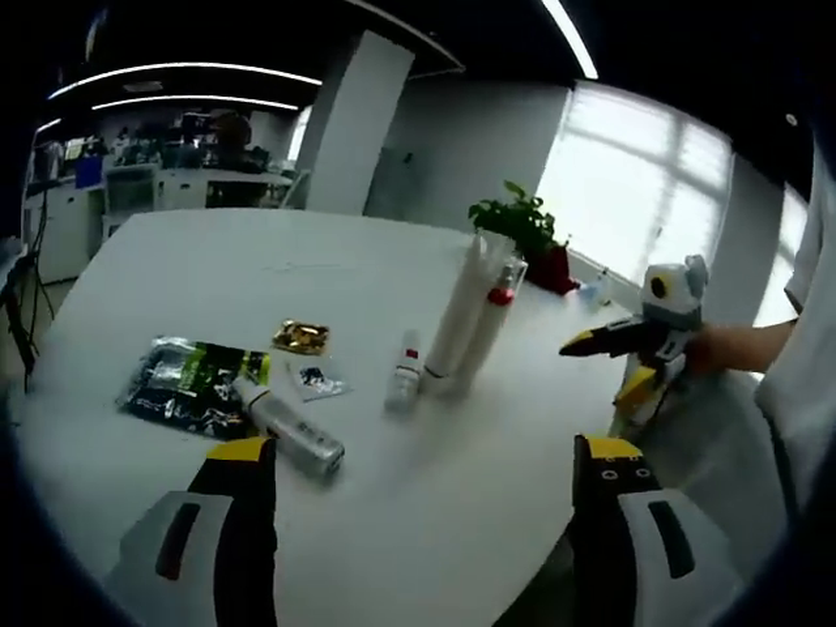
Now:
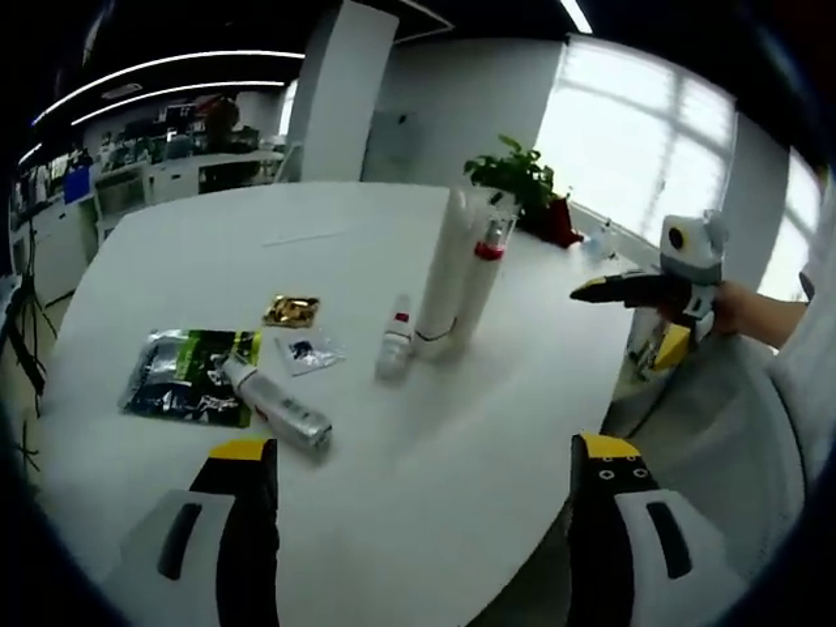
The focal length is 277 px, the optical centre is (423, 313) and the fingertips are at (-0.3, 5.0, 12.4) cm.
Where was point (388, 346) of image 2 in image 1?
[399, 379]
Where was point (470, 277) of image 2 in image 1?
[481, 320]
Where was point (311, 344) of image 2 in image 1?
[321, 371]
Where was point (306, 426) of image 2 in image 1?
[321, 450]
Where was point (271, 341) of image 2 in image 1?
[280, 364]
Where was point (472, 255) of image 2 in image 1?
[484, 299]
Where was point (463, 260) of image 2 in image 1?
[476, 303]
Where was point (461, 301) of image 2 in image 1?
[471, 341]
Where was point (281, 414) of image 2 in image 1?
[296, 437]
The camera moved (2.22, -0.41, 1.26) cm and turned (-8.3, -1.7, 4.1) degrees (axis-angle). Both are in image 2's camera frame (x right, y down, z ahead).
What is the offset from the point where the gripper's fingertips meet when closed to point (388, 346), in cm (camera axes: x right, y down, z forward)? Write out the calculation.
Match in image 1: (399, 379)
Lens distortion: small
Without the rotation = (399, 379) rotated by (8.3, 1.7, -4.1) degrees = (411, 339)
Disparity in x = 411 - 388 = 23 px
Pixels from centre = 411 - 423 = -12 px
Depth = (focal length * move right - pixels from centre * move ahead) / disparity = (277 * 2.22 - (-12) * 1.26) / 23 = (614.94 - (-15.12)) / 23 = 630.06 / 23 = 27.4 cm
Right of the camera = (x - centre x) * depth / focal length = (388 - 423) * 27.4 / 277 = -3.5 cm
Down from the camera = (y - centre y) * depth / focal length = (346 - 313) * 27.4 / 277 = 3.3 cm
Offset = (right, down, depth) - fingertips = (-3.5, 3.3, 27.4) - (-0.3, 5.0, 12.4) = (-3.2, -1.7, 15.0) cm
Would the fingertips close on that exact spot? no
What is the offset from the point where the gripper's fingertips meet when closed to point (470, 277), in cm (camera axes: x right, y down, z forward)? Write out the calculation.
Match in image 1: (481, 320)
Lens distortion: small
Without the rotation = (481, 320) rotated by (8.3, 1.7, -4.1) degrees = (489, 275)
Disparity in x = 489 - 470 = 19 px
Pixels from centre = 489 - 423 = 66 px
Depth = (focal length * move right - pixels from centre * move ahead) / disparity = (277 * 2.22 - 66 * 1.26) / 19 = (614.94 - 83.16) / 19 = 531.78 / 19 = 28.0 cm
Right of the camera ~ 4.9 cm
Down from the camera ~ -3.7 cm
Offset = (right, down, depth) - fingertips = (4.9, -3.7, 28.0) - (-0.3, 5.0, 12.4) = (5.2, -8.7, 15.6) cm
Would the fingertips close on that exact spot? no
